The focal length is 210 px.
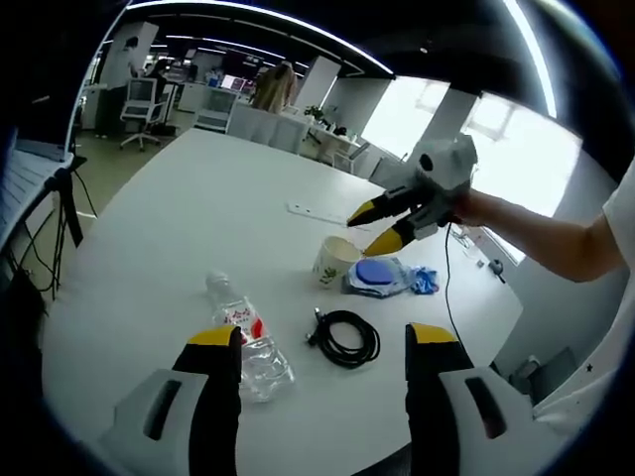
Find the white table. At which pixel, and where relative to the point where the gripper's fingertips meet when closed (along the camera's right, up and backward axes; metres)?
[169, 228], offset (-0.282, 0.064, -0.185)

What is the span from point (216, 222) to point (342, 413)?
15.80 inches

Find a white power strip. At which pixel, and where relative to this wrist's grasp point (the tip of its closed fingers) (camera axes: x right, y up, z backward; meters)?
[316, 211], offset (-0.019, 0.123, -0.492)

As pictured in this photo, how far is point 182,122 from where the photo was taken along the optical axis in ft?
9.72

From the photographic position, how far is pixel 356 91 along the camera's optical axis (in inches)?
192.37

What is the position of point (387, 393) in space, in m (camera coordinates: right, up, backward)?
(0.100, -0.244, -0.246)

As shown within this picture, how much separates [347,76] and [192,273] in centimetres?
734.7

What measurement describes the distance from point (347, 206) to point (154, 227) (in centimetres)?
62.9

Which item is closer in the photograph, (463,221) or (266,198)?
(463,221)

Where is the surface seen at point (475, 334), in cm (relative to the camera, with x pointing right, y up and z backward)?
(47.5, -30.7, -46.7)

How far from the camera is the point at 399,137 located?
348.6 cm

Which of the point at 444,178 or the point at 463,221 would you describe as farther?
the point at 463,221

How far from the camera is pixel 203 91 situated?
1774 mm

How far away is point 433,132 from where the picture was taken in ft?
8.92

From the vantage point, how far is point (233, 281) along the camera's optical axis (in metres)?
0.30

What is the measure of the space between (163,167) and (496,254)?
9.153 feet

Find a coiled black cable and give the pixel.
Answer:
(345,337)

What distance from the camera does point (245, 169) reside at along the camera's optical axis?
25.46 inches

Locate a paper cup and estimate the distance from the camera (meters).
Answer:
[335,261], 0.340 meters

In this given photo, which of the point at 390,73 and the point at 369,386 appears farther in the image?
the point at 390,73

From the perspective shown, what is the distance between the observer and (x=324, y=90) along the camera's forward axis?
4959 mm

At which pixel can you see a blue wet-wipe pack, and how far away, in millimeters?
(382, 277), 476 millimeters

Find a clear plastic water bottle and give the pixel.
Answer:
(246, 340)
